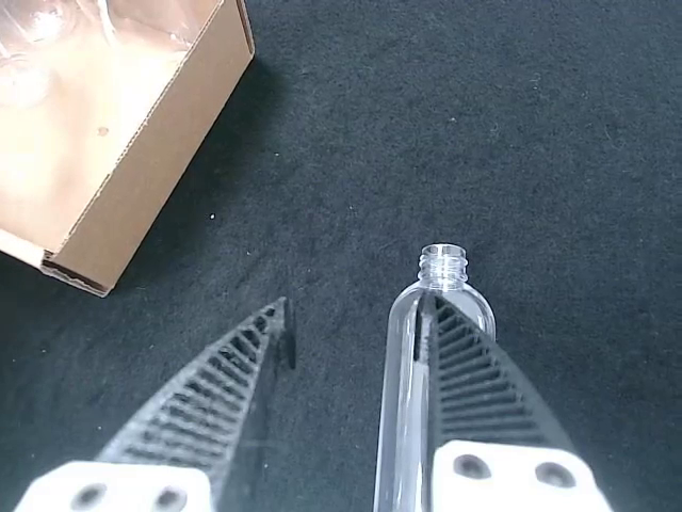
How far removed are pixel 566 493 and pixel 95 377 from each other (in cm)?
20.2

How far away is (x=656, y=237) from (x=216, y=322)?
207mm

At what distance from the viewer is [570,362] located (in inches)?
8.18

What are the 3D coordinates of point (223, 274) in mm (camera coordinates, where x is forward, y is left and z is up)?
(229, 53, -12)

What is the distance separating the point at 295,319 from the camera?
8.66 inches

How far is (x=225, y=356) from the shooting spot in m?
0.106

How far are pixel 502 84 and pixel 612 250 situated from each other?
10.1 cm

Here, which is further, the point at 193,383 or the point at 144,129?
the point at 144,129

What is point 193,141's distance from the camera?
0.789 ft

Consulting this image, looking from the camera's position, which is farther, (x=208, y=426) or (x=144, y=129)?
(x=144, y=129)

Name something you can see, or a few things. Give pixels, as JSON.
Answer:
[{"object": "uncapped bottle", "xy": [405, 362]}]

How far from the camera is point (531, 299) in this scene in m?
0.218

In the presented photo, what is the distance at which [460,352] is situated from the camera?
0.111 metres

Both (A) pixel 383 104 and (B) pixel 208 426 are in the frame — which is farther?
(A) pixel 383 104

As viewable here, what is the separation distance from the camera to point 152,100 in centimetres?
26.0

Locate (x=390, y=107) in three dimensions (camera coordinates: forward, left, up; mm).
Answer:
(254, -29, 75)

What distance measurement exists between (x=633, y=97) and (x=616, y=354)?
0.134m

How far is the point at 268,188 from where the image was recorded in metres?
0.243
